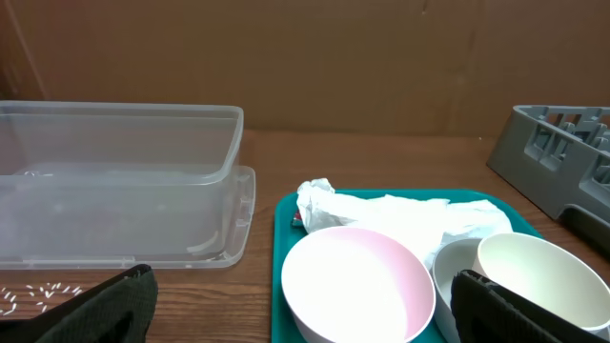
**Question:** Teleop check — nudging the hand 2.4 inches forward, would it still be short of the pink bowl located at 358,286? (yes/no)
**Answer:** yes

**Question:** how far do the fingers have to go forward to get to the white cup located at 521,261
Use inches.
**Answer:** about 4.2 inches

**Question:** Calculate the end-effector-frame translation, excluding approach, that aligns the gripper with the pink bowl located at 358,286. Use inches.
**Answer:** right 1.9 inches, down 5.8 inches

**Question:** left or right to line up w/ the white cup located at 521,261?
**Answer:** right

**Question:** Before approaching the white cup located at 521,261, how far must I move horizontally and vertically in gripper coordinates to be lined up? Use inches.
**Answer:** right 6.4 inches, down 3.5 inches

